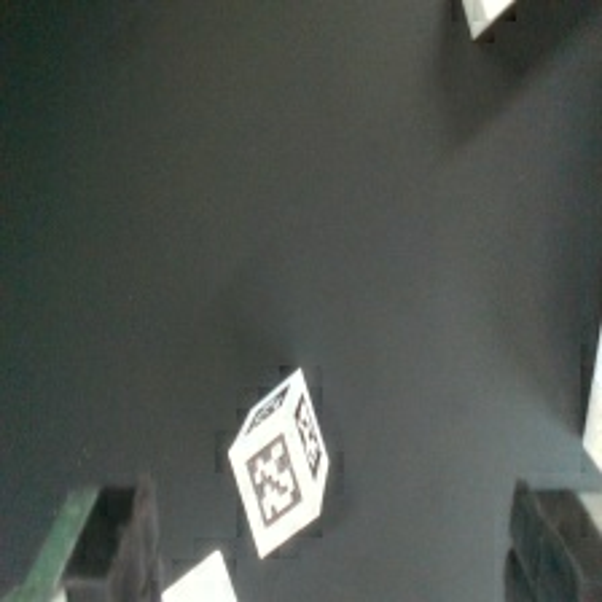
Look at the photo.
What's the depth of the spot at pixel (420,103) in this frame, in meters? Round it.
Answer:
0.18 meters
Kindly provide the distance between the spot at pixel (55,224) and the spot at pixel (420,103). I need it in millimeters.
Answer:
189 millimeters
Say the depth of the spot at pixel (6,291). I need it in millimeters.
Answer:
236 millimeters
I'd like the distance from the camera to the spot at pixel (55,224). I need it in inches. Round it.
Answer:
9 inches
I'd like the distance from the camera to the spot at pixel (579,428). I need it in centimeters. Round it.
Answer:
19 centimeters
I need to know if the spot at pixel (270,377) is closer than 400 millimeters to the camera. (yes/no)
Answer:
yes
